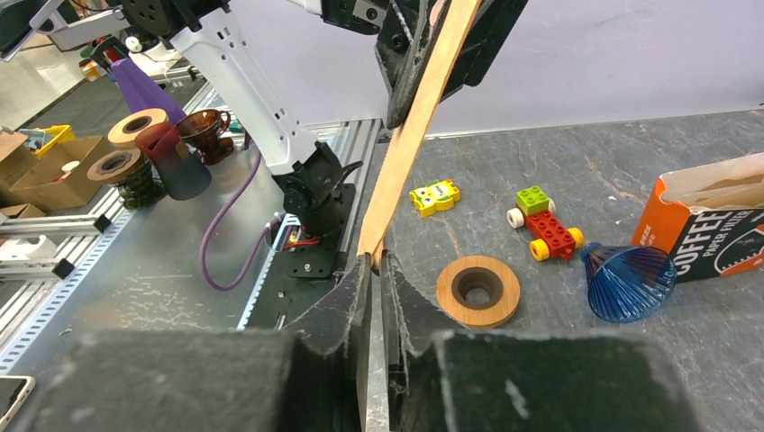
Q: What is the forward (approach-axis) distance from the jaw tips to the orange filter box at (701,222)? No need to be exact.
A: 0.15 metres.
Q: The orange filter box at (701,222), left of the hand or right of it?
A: Right.
